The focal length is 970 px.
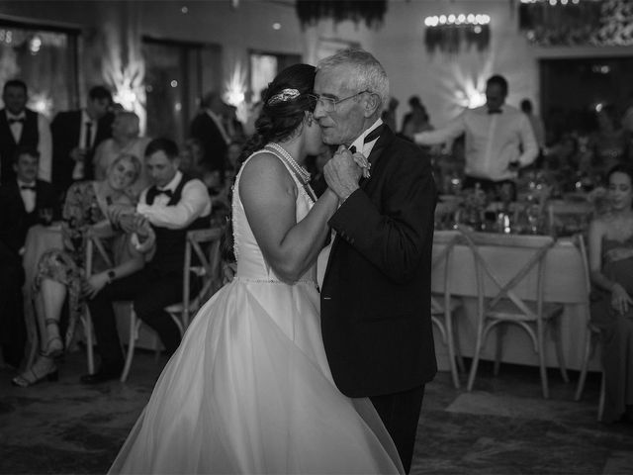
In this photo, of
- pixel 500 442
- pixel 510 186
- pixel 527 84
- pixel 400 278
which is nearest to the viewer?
pixel 400 278

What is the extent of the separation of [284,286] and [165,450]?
1.70 feet

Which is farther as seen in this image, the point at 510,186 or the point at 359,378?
the point at 510,186

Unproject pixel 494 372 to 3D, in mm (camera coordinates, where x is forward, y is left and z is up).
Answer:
(5359, -982, -747)

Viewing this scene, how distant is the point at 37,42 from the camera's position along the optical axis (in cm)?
1176

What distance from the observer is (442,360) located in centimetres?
542

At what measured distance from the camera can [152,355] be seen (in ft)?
19.5

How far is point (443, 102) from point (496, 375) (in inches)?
527

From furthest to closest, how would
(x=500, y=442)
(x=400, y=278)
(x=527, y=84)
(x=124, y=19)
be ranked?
1. (x=527, y=84)
2. (x=124, y=19)
3. (x=500, y=442)
4. (x=400, y=278)

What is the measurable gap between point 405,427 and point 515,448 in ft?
5.51

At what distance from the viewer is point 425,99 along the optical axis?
18312mm

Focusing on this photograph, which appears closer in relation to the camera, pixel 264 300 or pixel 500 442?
pixel 264 300

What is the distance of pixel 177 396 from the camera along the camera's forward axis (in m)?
2.48

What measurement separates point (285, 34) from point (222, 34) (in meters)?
1.98

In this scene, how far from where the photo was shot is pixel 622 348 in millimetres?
4371

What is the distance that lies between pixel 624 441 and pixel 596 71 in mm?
13619

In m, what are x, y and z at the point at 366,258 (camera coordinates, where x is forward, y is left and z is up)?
(2.29, -0.12, -0.05)

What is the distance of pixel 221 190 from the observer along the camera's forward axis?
24.7 feet

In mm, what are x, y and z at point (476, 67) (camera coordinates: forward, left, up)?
(17719, -2920, 3101)

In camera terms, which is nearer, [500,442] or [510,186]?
[500,442]

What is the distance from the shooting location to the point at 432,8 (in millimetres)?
18016

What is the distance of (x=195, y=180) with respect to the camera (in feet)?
17.7

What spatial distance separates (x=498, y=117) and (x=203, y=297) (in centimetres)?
351
